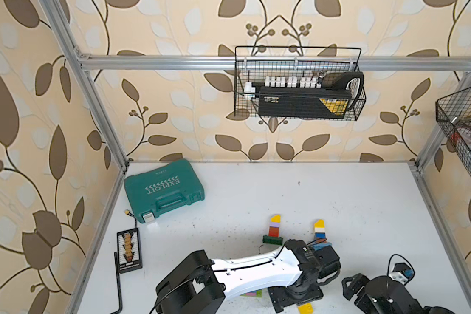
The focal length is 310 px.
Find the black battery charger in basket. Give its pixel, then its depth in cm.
(334, 95), 82.8 cm
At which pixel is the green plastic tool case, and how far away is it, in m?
(151, 193), 1.071 m
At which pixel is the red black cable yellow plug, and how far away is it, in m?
(126, 211), 1.077 m
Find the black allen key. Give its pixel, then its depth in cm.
(116, 256), 95.9 cm
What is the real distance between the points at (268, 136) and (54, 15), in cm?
71.9
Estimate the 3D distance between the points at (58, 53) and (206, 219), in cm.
64.8
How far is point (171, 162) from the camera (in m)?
1.179
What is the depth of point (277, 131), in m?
1.148
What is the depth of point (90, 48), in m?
0.919
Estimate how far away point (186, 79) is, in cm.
98.7
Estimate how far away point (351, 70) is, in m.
0.927
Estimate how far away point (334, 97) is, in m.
0.839
